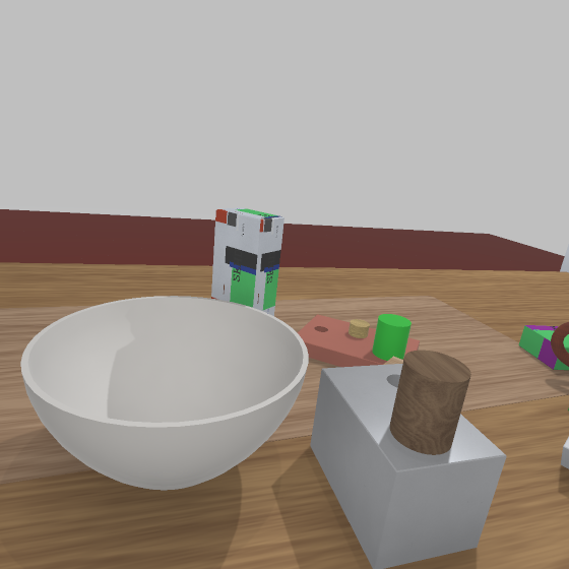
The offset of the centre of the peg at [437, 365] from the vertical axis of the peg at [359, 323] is 0.202m.
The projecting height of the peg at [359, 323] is 0.012m.
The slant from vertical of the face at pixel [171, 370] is 37°.
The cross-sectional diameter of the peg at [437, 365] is 0.029m.
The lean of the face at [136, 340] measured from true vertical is 24°.
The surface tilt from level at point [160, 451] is 75°.
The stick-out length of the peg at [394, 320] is 0.032m.
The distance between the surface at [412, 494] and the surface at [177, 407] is 0.155m.
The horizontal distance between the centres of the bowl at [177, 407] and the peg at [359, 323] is 0.214m.
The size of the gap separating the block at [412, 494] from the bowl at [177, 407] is 0.016m.
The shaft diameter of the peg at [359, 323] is 0.019m.
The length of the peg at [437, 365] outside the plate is 0.037m.
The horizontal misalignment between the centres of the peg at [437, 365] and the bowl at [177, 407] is 0.128m.
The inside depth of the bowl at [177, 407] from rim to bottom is 0.070m.
